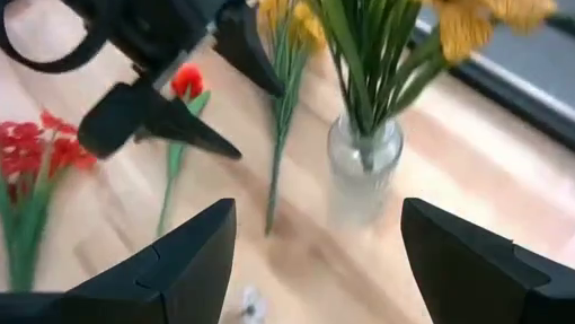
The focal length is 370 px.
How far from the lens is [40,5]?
1.734 ft

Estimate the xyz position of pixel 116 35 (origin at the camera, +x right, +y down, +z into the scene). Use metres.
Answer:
(-0.112, -0.083, 0.238)

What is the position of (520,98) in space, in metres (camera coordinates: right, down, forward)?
(0.231, -0.063, 0.354)

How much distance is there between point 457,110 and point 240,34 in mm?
235

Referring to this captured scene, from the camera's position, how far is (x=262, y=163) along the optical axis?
14.88 inches

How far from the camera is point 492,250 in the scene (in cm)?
7.2

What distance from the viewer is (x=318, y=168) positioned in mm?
368

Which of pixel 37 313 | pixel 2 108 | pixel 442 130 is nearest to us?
pixel 37 313

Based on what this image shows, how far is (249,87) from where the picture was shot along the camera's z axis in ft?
1.38

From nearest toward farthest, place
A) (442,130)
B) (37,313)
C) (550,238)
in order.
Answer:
(37,313) < (550,238) < (442,130)

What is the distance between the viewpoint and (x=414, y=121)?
1.231 ft

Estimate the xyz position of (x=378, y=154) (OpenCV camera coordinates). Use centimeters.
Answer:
(5.9, -0.5, 23.7)

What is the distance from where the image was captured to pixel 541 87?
36.8 cm

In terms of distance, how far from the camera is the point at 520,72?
0.38 meters

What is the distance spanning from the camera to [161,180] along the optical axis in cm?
38.4

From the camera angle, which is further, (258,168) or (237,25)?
(258,168)

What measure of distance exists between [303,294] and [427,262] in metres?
0.25

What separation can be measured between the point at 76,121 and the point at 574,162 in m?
0.53

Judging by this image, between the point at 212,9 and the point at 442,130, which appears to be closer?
the point at 212,9

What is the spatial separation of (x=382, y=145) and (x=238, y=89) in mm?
231

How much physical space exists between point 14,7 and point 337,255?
22.89 inches

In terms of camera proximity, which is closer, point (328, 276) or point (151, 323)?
point (151, 323)

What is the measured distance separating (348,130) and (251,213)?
15.9 centimetres
